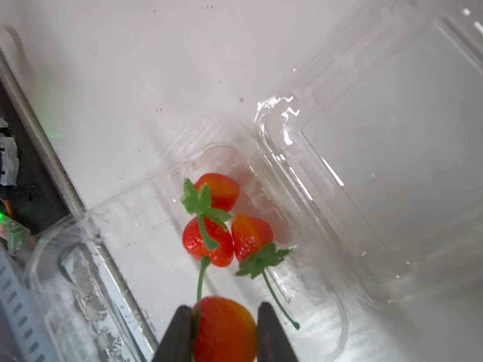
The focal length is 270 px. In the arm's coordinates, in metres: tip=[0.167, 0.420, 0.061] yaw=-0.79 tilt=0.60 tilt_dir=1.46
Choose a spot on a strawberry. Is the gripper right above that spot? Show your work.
Strawberry: pixel (223, 344)
Spot straight below the gripper: (215, 324)
Gap right in the image ≈ 0.008 m
Gap up in the image ≈ 0.001 m
Image right, in the arm's axes = (cos(yaw), sin(yaw)) = (cos(-0.79), sin(-0.79)) = (0.704, -0.710)
Image up, in the arm's axes = (-sin(yaw), cos(yaw)) = (0.710, 0.704)
Move = gap right × image right + gap up × image up = 0.008 × (0.704, -0.710) + 0.001 × (0.710, 0.704) = (0.006, -0.005) m
Goal = tip + move = (0.167, 0.420) + (0.006, -0.005) = (0.173, 0.415) m
Length of the move = √(0.006² + (-0.005)²) = 0.008 m
Lined up (within 0.02 m)? 0.008 < 0.02, so yes
